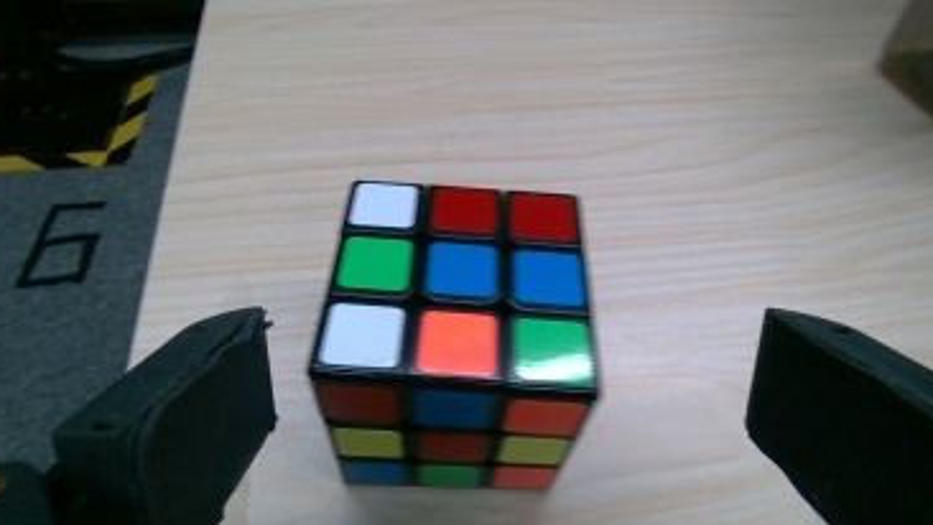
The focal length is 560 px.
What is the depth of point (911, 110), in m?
0.28
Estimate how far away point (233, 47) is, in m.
0.28
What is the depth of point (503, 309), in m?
0.12
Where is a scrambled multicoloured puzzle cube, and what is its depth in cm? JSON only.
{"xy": [455, 368], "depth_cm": 10.7}
